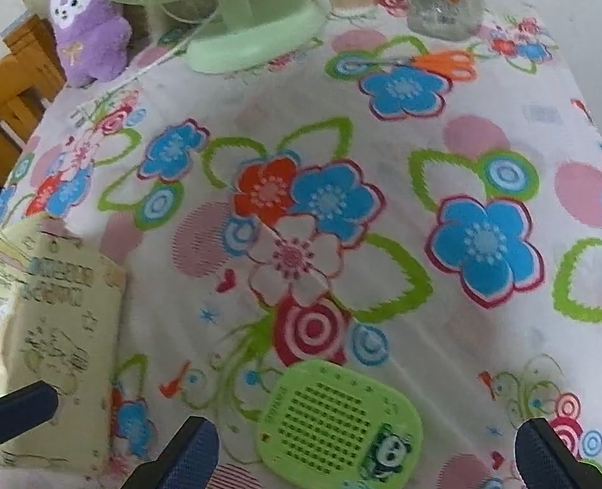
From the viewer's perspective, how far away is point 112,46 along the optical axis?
0.463m

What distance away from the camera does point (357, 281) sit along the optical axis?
0.249 metres

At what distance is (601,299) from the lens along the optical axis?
203 mm

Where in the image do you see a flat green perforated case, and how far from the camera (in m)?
[340, 433], 0.197 m

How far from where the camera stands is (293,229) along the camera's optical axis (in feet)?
0.921

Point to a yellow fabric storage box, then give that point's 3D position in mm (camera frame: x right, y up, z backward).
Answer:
(47,337), at (-151, -46, -195)

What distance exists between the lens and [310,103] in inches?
13.83

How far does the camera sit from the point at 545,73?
322mm

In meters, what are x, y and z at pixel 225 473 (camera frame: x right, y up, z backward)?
(-0.050, -0.133, -0.206)

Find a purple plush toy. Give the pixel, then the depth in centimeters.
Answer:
(86, 34), 43.7 centimeters

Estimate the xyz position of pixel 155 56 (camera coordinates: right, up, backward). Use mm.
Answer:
(-213, 272, -495)

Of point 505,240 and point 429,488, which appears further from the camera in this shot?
point 505,240

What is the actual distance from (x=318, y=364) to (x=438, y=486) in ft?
0.323

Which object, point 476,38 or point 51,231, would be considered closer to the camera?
point 51,231

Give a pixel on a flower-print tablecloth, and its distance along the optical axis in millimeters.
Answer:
(498, 143), 283 millimeters

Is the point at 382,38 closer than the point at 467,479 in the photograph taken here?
No

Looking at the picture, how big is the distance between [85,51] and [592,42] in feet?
2.390

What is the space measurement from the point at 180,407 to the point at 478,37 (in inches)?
17.90

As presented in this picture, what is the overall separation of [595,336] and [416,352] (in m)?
0.119

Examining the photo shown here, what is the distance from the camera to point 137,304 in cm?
28.1

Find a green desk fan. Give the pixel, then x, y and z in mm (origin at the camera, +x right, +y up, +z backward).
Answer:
[236,10], at (-85, 278, -408)

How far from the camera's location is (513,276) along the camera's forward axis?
0.226 meters
